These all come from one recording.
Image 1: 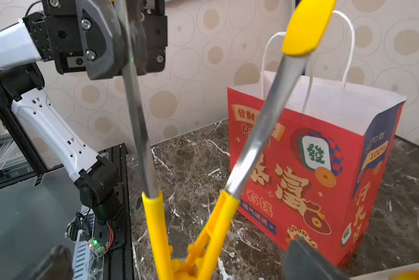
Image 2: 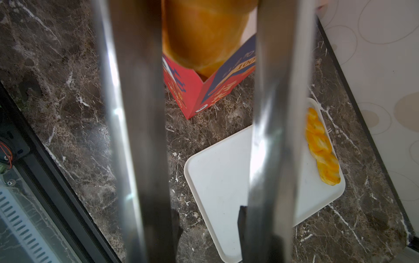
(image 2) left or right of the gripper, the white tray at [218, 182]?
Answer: Right for the white tray at [218, 182].
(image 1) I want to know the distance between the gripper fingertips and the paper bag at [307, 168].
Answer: Close to 27.7 centimeters.
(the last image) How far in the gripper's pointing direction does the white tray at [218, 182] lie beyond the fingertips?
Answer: It's 20.5 centimeters.
